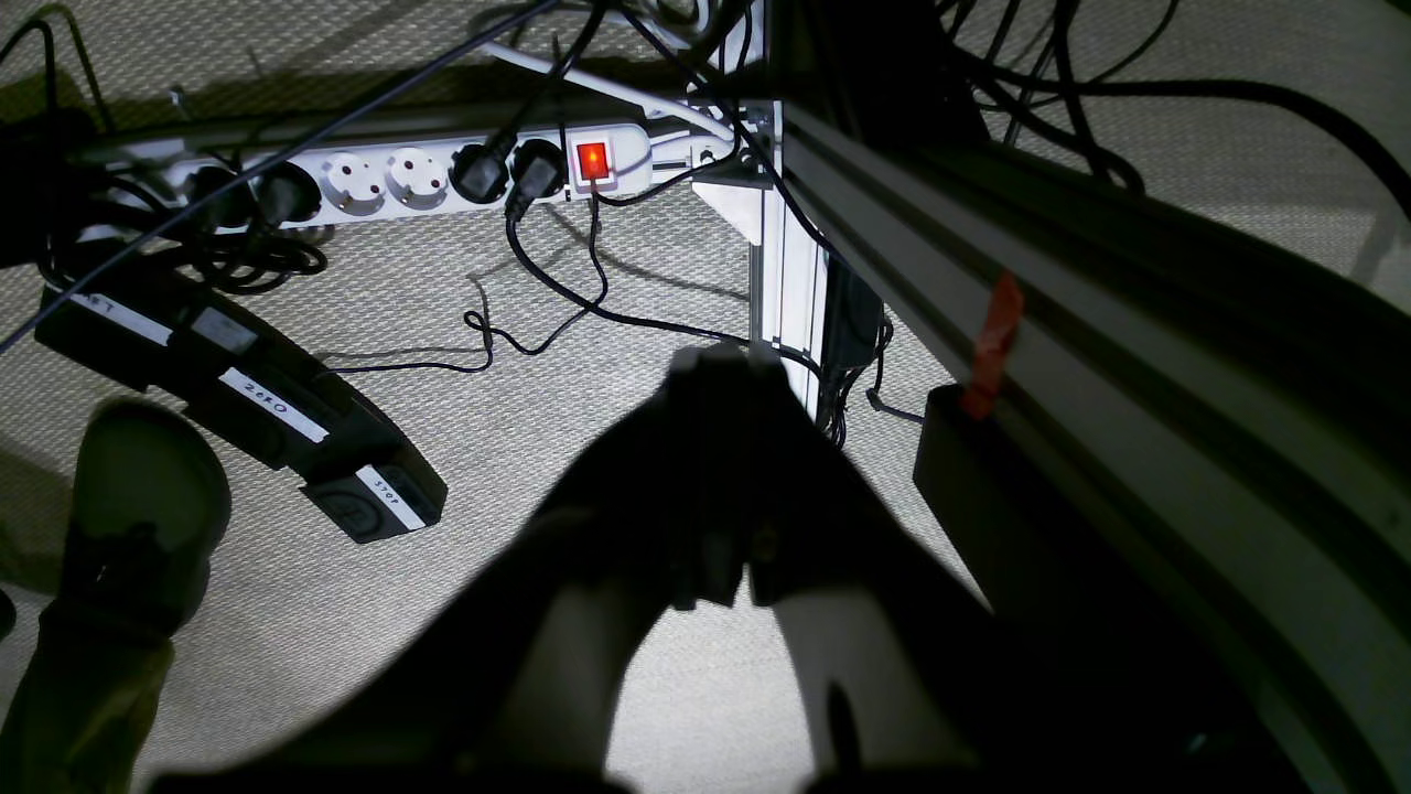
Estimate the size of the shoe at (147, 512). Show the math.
True size ~ 23.6 cm
Endpoints: (121, 624), (171, 413)
Size in the image = sqrt((171 - 121)**2 + (624 - 413)**2) = 217 px
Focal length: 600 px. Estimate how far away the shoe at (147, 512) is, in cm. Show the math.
Distance = focal length * true size / size in the image = 600 * 23.6 / 217 = 65.3 cm
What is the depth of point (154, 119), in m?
0.496
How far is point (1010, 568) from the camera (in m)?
0.186
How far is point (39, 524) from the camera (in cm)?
68.8
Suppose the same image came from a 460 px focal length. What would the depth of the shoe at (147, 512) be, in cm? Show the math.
Distance = focal length * true size / size in the image = 460 * 23.6 / 217 = 50.0 cm
